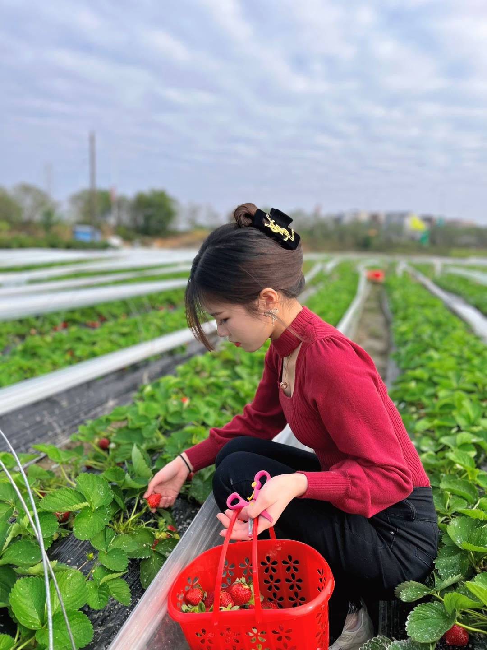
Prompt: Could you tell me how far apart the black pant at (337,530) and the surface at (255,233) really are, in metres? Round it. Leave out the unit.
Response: 0.6

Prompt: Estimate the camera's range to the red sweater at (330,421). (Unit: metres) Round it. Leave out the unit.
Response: 1.2

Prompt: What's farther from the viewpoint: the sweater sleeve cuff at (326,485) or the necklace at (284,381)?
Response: necklace

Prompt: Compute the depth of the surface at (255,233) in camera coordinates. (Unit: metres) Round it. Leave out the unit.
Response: 1.3

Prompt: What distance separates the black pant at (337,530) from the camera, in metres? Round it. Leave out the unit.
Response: 1.3

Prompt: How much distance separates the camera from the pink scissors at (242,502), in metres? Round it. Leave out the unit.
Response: 1.2

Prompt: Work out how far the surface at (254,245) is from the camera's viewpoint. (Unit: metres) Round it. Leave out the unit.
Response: 1.3

